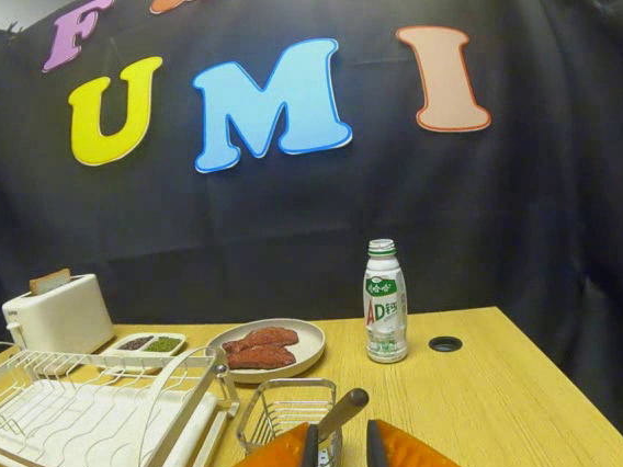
the small divided dish near (148, 345) depth from viewpoint: 59.4 centimetres
camera range to the spot at pixel (240, 235): 72.7 centimetres
3D distance between the small divided dish near (148, 345) and the bottle near (385, 303): 44.8 centimetres
camera-to-spot at pixel (506, 460) distance: 22.0 centimetres
greater camera distance (the bottle near (385, 303), the table near (525, 436)): the bottle
the spot at pixel (241, 373) depth: 44.1 centimetres
